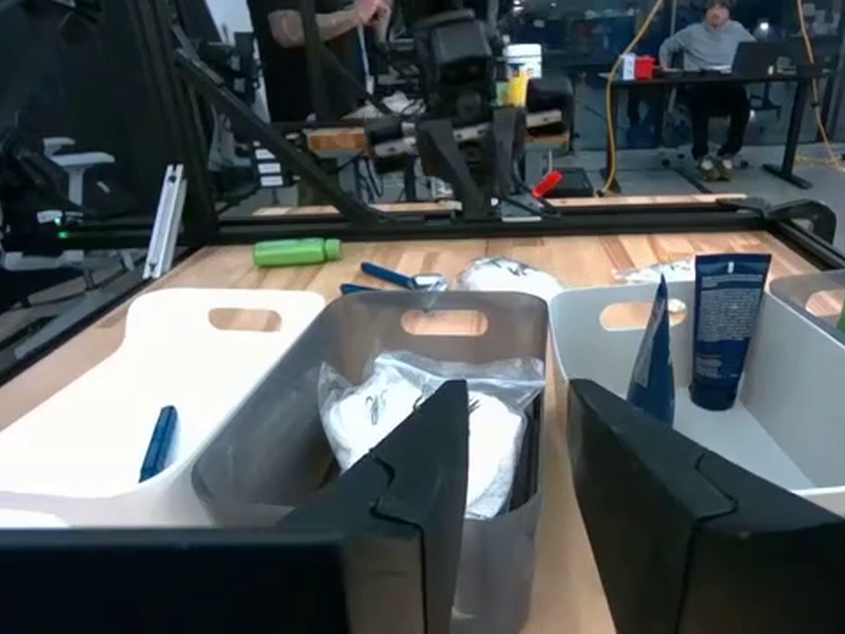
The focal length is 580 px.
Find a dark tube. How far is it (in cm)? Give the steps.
Position in the image: (724, 328)
Edges: (725, 408), (733, 253)
Span in the image = sqrt((733 - 725)^2 + (408 - 253)^2) = 155 px
Actual span ≈ 10.1 cm
Distance = focal length * actual span / span in the image = 580 * 10.1 / 155 = 37.8 cm
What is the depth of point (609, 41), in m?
4.08
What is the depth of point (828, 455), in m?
0.30
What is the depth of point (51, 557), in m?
0.04
